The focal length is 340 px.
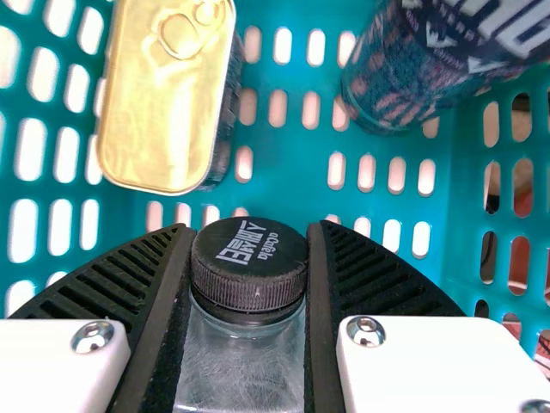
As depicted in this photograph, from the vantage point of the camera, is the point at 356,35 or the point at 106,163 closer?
the point at 106,163

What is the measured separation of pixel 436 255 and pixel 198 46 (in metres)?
0.176

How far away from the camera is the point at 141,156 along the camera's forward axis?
157 millimetres

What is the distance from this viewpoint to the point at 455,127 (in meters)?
0.196

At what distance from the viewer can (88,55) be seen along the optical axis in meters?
0.164

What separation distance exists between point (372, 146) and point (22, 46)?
0.578 feet

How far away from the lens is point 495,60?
8.8 centimetres

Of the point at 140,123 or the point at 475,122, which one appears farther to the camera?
the point at 475,122

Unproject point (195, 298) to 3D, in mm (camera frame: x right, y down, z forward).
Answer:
(-25, 31, 107)

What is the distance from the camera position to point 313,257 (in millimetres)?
104

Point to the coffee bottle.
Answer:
(241, 366)

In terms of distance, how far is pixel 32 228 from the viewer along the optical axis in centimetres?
14.2

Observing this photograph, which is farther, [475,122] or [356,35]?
[356,35]

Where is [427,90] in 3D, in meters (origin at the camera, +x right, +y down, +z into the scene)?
(0.055, -0.040, 0.121)

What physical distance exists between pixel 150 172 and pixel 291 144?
0.086m

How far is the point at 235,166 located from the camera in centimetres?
20.6

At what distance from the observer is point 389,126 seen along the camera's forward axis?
6.97 inches

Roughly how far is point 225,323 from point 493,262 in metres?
0.144
